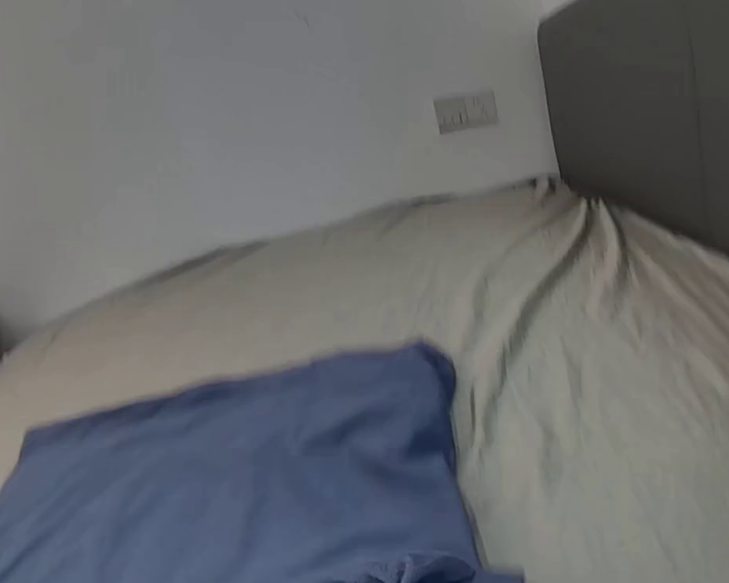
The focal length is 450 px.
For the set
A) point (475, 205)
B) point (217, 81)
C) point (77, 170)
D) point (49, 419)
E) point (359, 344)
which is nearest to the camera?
point (359, 344)

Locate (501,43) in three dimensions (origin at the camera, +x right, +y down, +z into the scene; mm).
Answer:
(373, -753, 1172)

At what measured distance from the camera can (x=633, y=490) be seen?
258 millimetres

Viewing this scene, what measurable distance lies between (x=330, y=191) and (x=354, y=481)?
44.84 inches

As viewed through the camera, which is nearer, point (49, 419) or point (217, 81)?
point (49, 419)

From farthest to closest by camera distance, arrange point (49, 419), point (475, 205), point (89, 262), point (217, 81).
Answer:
point (89, 262) → point (217, 81) → point (475, 205) → point (49, 419)

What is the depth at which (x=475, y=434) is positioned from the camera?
0.362 m

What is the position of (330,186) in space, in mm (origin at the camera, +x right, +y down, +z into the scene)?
(-105, -326, 1363)

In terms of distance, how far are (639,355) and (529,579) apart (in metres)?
0.281

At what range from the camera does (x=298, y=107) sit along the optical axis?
1278 millimetres

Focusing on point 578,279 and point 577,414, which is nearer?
point 577,414

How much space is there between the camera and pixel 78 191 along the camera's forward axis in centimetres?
137.0

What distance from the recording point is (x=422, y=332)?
22.15 inches

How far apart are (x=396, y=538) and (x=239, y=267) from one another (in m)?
1.008

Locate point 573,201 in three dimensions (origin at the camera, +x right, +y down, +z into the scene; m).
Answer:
(0.496, -0.240, 1.007)

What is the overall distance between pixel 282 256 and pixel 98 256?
0.814 m

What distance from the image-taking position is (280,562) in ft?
0.920

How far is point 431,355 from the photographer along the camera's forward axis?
46.2 centimetres

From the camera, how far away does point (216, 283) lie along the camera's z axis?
109.3 cm

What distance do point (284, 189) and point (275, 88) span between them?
0.315 metres

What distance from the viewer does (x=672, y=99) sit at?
0.573 meters

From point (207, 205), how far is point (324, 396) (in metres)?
1.128
